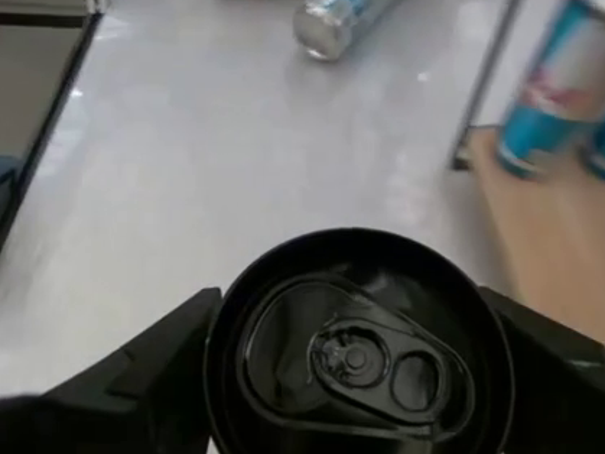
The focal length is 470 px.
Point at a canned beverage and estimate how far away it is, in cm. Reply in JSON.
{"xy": [337, 15], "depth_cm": 42.4}
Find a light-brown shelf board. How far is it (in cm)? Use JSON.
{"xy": [586, 229], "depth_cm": 31.8}
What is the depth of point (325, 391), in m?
0.08
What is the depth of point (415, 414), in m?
0.08
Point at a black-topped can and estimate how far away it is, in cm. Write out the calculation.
Pixel: (358, 363)
Edges: (205, 365), (510, 365)
Apparent size = 510 - 205 = 305 px
True size ≈ 5.3 cm
Depth = focal length × true size / apparent size = 470 × 5.3 / 305 = 8.2 cm
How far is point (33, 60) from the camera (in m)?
1.58
